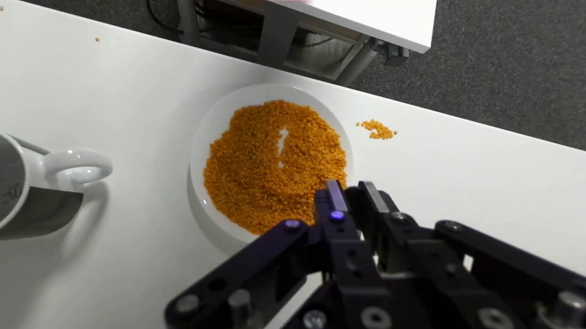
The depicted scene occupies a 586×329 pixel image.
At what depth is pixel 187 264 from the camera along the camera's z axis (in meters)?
0.344

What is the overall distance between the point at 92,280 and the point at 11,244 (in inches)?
3.24

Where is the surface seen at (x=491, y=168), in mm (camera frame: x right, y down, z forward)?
(265, 4, 443)

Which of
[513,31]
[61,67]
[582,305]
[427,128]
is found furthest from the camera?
[513,31]

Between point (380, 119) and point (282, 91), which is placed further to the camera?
point (380, 119)

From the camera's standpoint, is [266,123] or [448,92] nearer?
[266,123]

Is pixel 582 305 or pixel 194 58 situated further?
pixel 194 58

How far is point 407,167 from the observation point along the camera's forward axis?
417mm

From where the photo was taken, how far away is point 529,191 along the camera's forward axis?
1.471 ft

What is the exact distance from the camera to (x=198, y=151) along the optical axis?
360 millimetres

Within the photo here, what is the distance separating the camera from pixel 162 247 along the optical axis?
13.47 inches

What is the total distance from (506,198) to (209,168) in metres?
0.384

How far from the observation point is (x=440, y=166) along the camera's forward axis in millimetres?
427

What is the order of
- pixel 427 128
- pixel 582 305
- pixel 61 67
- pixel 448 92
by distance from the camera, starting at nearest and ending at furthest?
pixel 582 305 < pixel 61 67 < pixel 427 128 < pixel 448 92

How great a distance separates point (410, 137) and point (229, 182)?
0.778ft

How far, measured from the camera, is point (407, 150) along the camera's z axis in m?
0.421

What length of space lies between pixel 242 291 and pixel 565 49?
231.7cm

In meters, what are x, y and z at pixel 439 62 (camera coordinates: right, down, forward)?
(0.699, -0.494, 1.580)

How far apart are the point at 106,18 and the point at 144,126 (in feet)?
3.797

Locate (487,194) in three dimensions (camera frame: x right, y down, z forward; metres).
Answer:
(0.254, 0.039, 0.434)

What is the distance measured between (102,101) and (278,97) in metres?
0.190

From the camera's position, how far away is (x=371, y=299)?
0.256 ft

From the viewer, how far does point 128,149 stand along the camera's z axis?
1.160 ft
